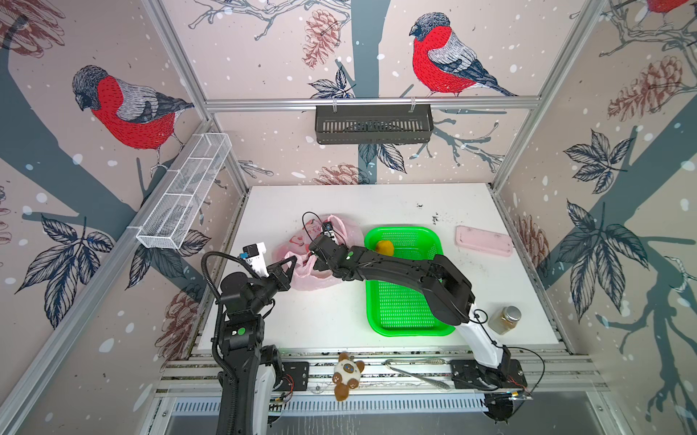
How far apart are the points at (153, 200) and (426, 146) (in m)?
0.990
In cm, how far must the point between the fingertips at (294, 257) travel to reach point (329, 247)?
12.5
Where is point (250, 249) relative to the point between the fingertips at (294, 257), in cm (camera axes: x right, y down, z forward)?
-9.1, -3.7, -9.4
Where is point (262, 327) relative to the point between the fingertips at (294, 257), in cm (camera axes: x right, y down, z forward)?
-3.6, 12.9, -16.1
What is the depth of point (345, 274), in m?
0.662
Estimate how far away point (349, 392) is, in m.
0.722
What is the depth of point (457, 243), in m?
1.026
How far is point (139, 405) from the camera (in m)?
0.675
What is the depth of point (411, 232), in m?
0.977
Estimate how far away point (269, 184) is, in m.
1.291
